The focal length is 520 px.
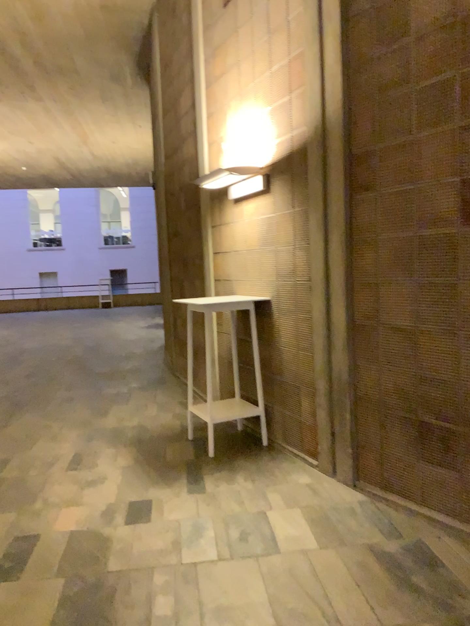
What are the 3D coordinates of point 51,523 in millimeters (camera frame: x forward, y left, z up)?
(2959, 1035, -1233)

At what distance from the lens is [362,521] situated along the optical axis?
2.85 m

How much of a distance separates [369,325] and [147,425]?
2.39 metres

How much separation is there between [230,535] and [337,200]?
202 centimetres

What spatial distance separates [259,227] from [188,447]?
5.90ft

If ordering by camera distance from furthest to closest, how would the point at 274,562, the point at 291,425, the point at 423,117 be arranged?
1. the point at 291,425
2. the point at 423,117
3. the point at 274,562

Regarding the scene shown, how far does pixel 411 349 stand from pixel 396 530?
953mm

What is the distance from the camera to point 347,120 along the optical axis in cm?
309

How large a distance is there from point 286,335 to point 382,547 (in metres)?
1.61

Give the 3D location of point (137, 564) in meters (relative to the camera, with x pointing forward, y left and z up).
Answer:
(2.53, 0.47, -1.25)

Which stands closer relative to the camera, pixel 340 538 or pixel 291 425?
pixel 340 538

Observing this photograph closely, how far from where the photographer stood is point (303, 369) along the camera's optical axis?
364 cm

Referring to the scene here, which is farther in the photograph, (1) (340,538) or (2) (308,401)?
(2) (308,401)

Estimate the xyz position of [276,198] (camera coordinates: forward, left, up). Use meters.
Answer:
(3.81, -0.31, 0.79)

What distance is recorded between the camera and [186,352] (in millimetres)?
4316

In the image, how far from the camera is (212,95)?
4.70 meters

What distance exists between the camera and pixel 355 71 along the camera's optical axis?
3008mm

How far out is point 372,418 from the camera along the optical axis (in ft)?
10.3

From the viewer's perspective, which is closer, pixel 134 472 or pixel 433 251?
pixel 433 251

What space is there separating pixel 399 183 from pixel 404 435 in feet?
4.60

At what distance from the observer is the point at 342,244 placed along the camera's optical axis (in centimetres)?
321

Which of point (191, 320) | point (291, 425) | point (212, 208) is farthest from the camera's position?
point (212, 208)

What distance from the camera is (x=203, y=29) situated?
4.78m
